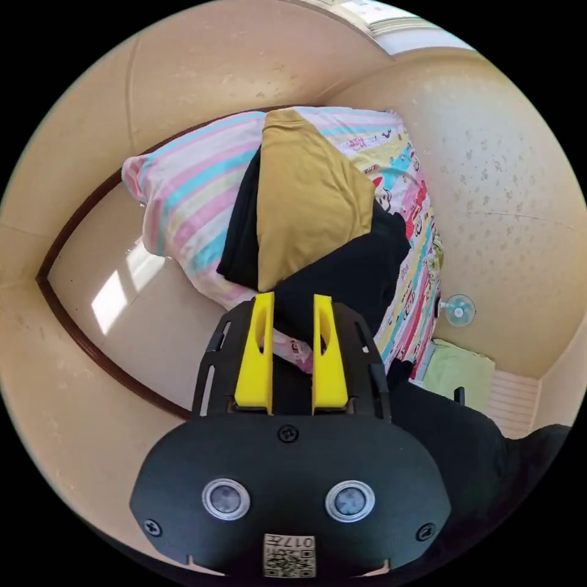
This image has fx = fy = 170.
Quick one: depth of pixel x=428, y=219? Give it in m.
around 1.102 m

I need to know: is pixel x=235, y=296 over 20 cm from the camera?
yep

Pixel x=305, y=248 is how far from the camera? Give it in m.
around 0.302 m

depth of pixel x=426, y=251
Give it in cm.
around 112.0 cm

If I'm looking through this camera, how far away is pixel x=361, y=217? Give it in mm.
around 360 mm

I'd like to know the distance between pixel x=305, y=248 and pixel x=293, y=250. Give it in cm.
around 2.4 cm

